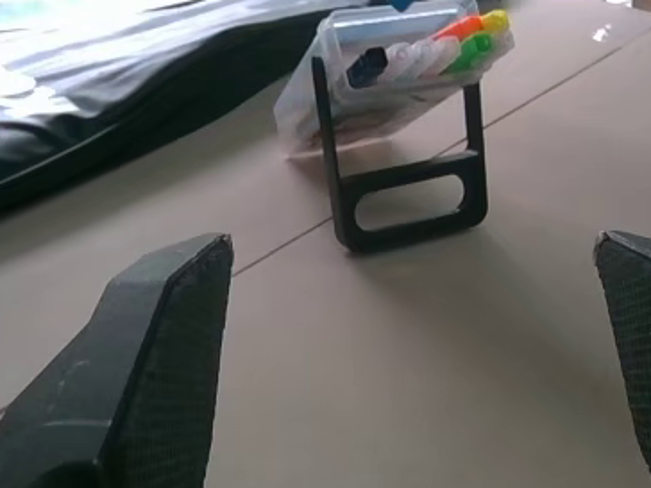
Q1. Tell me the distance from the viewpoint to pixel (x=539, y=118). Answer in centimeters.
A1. Approximately 43.3 cm

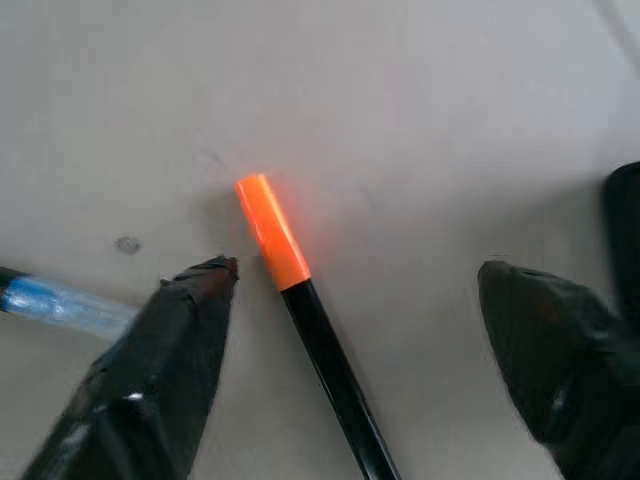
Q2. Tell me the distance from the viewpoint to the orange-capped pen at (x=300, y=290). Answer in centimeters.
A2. Approximately 12.5 cm

